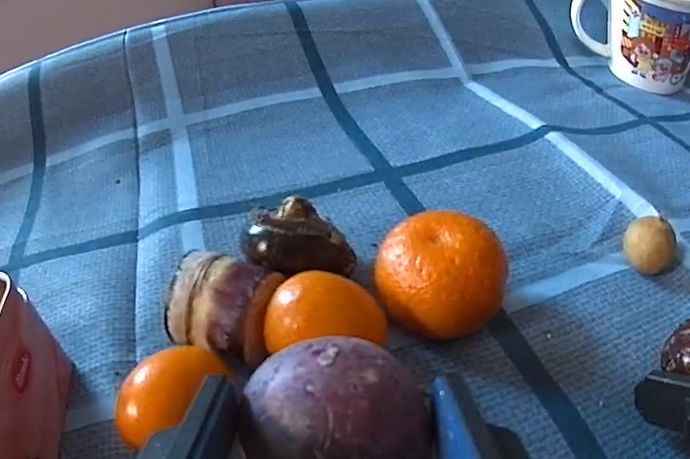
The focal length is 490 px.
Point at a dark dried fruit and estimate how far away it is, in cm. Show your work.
Pixel: (290, 239)
Opposite edges: (250, 220), (356, 260)
Apparent span = √((356 - 250)² + (260 - 220)²) = 113 px
True span ≈ 4.2 cm
Distance from the camera = focal length · true span / apparent span = 490 · 4.2 / 113 = 18.2 cm
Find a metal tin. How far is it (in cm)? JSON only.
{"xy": [8, 447], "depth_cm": 11.9}
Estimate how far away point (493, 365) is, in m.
0.163
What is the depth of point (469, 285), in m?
0.156
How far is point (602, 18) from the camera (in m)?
0.355
